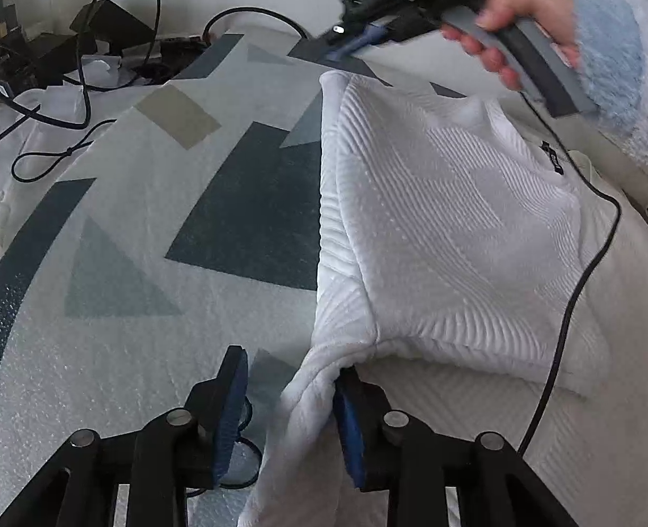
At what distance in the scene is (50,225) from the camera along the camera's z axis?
0.133 metres

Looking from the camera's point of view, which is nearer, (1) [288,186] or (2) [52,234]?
(2) [52,234]

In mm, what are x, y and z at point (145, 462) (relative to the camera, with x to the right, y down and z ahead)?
(-39, 46, 56)

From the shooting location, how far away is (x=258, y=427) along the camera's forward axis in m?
0.116

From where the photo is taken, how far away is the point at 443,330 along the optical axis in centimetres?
14.1

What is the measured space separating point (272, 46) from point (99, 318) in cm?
35.2

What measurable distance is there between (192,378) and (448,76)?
45.9 cm

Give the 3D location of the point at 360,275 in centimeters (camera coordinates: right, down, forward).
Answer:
(1.7, 0.6, 15.1)

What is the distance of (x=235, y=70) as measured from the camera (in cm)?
27.3

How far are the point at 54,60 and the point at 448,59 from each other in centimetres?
49.3

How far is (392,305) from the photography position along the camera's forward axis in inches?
5.48

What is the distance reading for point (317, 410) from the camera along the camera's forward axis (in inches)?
4.13

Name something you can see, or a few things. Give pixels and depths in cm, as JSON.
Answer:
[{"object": "white sweater", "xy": [445, 220], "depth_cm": 20.2}, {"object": "patterned mat", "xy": [160, 198], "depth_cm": 16.5}]

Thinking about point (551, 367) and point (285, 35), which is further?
point (285, 35)

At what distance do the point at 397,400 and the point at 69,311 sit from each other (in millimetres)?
157

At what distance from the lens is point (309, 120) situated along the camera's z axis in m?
0.244

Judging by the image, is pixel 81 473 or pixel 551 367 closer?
pixel 81 473

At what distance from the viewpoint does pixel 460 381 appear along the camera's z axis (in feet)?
0.479
